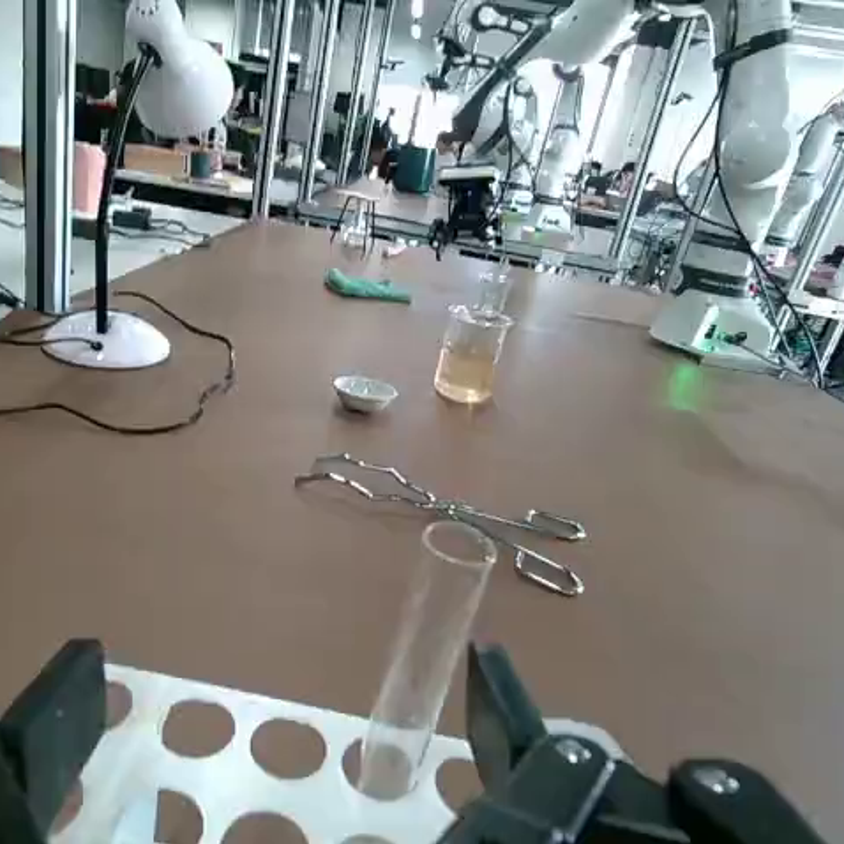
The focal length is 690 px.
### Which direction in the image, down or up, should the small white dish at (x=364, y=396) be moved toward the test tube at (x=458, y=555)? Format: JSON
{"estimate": "down"}

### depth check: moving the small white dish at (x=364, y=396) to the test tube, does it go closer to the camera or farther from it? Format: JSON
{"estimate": "closer"}

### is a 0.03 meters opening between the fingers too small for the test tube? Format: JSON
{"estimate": false}

